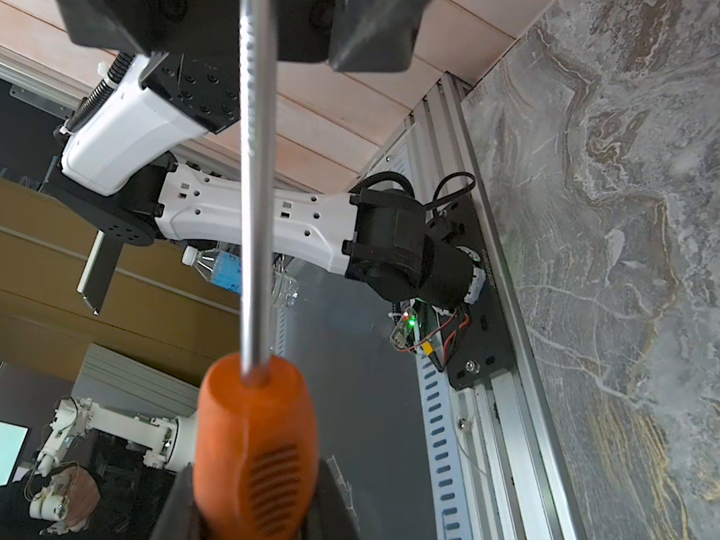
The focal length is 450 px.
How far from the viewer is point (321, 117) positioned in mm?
718

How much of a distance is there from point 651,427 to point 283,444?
34.6cm

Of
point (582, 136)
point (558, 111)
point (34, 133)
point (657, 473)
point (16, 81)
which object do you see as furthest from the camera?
point (34, 133)

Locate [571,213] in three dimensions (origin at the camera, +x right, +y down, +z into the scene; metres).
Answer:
(0.173, -0.048, 0.445)

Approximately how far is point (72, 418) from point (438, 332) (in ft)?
2.706

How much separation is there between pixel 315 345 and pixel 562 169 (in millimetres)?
442

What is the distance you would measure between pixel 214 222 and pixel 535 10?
489 mm

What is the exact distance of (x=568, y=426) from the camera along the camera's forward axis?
0.393 meters

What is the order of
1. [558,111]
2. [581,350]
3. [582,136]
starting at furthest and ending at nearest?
[558,111] → [582,136] → [581,350]

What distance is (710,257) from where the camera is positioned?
13.96 inches

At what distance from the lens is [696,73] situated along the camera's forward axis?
15.60 inches

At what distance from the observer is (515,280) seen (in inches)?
18.59

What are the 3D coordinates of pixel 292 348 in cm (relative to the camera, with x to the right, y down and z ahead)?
(-13.3, 13.3, 83.5)

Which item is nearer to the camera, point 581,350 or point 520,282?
point 581,350

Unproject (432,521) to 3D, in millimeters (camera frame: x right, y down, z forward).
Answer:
(58, 215, 463)

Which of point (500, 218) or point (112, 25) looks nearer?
point (112, 25)

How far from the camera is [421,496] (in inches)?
19.00

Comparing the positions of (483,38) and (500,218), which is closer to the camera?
(500,218)

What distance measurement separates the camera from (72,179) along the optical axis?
13.80 inches

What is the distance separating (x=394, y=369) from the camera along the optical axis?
572 millimetres

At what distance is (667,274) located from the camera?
37.1 centimetres

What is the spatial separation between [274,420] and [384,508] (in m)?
0.497

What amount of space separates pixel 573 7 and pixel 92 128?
0.492 metres
